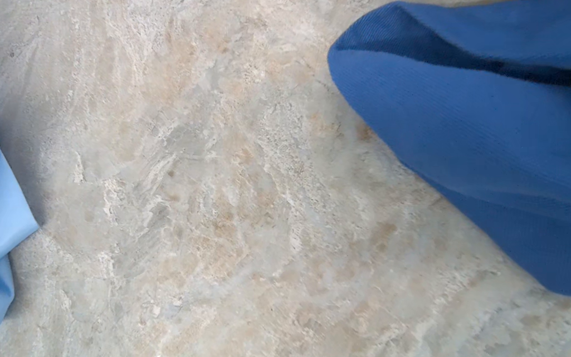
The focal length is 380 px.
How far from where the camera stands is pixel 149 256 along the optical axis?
246 mm

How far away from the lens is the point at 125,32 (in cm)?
29.9

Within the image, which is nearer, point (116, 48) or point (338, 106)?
point (338, 106)

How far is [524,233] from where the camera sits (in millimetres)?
207

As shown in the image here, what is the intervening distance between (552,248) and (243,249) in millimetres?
160

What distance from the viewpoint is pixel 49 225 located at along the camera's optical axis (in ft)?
0.865

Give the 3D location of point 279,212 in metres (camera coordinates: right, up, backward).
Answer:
(-0.006, -0.021, -0.241)

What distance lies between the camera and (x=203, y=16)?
290 mm

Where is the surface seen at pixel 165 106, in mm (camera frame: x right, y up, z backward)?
(-92, 50, -275)

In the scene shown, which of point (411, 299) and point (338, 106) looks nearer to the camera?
point (411, 299)

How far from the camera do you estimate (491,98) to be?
0.172 metres

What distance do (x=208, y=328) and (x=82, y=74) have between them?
21.9 centimetres

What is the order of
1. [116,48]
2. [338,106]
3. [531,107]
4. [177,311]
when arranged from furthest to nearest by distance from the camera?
[116,48], [338,106], [177,311], [531,107]

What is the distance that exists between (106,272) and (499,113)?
243 mm

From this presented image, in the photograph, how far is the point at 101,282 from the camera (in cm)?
24.6

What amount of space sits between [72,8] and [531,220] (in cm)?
36.5

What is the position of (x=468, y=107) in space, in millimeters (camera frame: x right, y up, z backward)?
(74, 27, -173)

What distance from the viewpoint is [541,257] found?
0.668 feet

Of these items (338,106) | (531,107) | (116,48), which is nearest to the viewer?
(531,107)

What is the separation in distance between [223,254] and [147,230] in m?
0.059

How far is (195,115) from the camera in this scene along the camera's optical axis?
269 mm

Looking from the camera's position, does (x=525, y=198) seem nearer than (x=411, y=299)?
Yes

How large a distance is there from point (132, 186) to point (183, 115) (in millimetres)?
61
